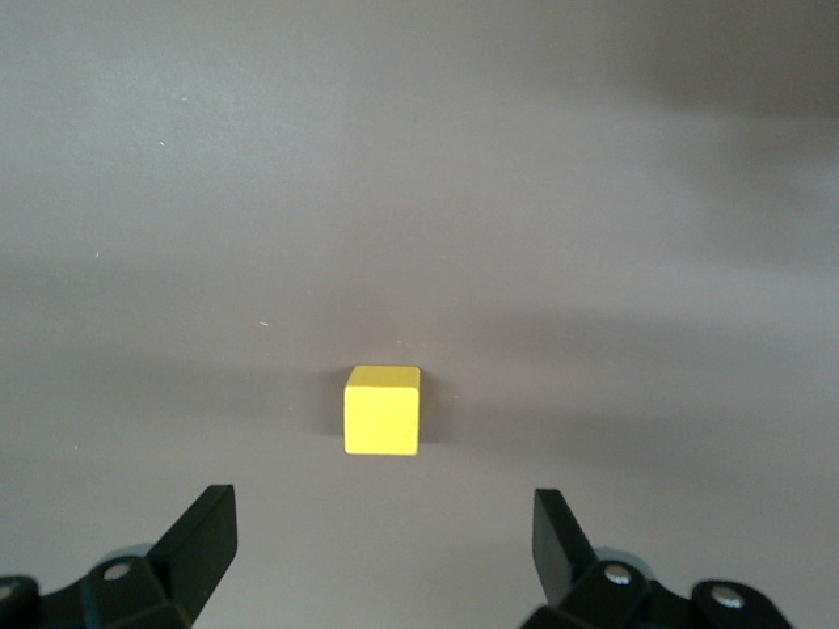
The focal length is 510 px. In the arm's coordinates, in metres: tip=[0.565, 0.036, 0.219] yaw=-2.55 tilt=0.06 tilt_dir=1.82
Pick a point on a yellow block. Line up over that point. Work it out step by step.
Yellow block: pixel (380, 392)
Where the gripper would land: (411, 344)
Gap right in the picture ≈ -0.019 m
Gap up in the picture ≈ -0.021 m
Picture right, in the arm's axes = (cos(yaw), sin(yaw)) = (cos(-2.55), sin(-2.55)) = (-0.830, -0.558)
Picture up, in the arm's axes = (-sin(yaw), cos(yaw)) = (0.558, -0.830)
Move = gap right × picture right + gap up × picture up = -0.019 × (-0.830, -0.558) + (-0.021) × (0.558, -0.830) = (0.004, 0.028) m
Target = tip + move = (0.565, 0.036) + (0.004, 0.028) = (0.569, 0.064) m
Distance to move = √(0.004² + 0.028²) = 0.028 m
Lined up to begin with (within 0.02 m)? 0.028 ≥ 0.02, so no
